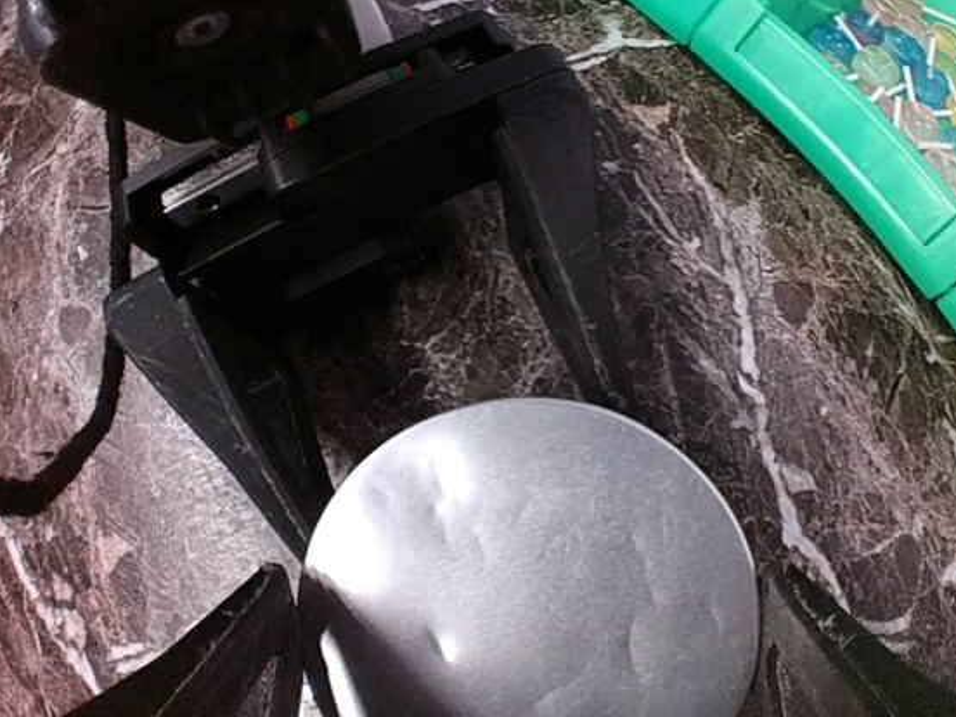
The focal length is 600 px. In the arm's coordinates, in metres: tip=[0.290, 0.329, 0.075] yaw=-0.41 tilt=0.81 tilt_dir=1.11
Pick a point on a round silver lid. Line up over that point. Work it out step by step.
Round silver lid: pixel (525, 556)
Where the gripper would land: (524, 603)
Offset right in the image ≈ 0.000 m
Offset up in the image ≈ 0.009 m
Image right, in the arm's axes = (cos(yaw), sin(yaw)) = (cos(-0.41), sin(-0.41)) = (0.917, -0.399)
Image up, in the arm's axes = (-sin(yaw), cos(yaw)) = (0.399, 0.917)
Move = offset right * image right + offset up * image up = 0.000 * (0.917, -0.399) + 0.009 * (0.399, 0.917) = (0.004, 0.008) m
Goal = tip + move = (0.290, 0.329) + (0.004, 0.008) = (0.294, 0.337) m
Length of the move = sqrt(0.004^2 + 0.008^2) = 0.009 m
Lined up to begin with (within 0.02 m)? 0.009 < 0.02, so yes
